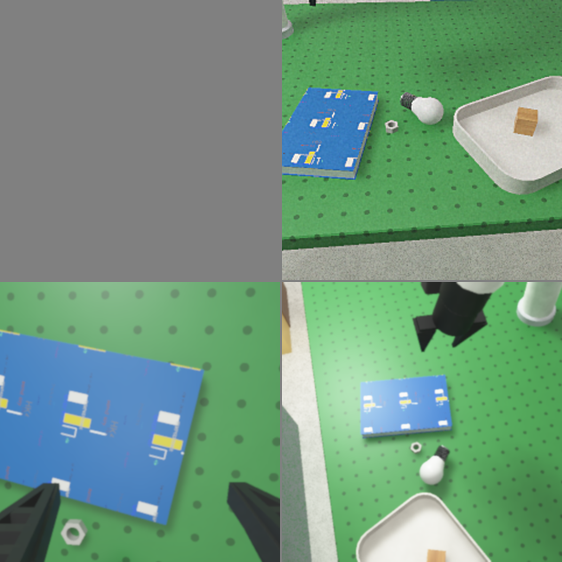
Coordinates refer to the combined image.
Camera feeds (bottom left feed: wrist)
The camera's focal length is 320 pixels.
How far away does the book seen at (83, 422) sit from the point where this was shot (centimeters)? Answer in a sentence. From the look of it, the book seen at (83, 422) is 26.2 cm from the camera.
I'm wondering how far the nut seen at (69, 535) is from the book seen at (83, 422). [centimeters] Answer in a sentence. A string stretched from the book seen at (83, 422) to the nut seen at (69, 535) would measure 10.7 cm.
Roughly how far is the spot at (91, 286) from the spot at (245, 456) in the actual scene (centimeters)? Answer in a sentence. distance from the spot at (91, 286) to the spot at (245, 456) is roughly 19.2 cm
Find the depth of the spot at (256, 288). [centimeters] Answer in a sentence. The spot at (256, 288) has a depth from the camera of 26.1 cm.
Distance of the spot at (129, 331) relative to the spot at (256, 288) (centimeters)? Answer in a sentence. The actual distance between the spot at (256, 288) and the spot at (129, 331) is close to 10.4 cm.
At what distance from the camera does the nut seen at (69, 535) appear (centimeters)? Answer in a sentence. From the look of it, the nut seen at (69, 535) is 28.5 cm from the camera.
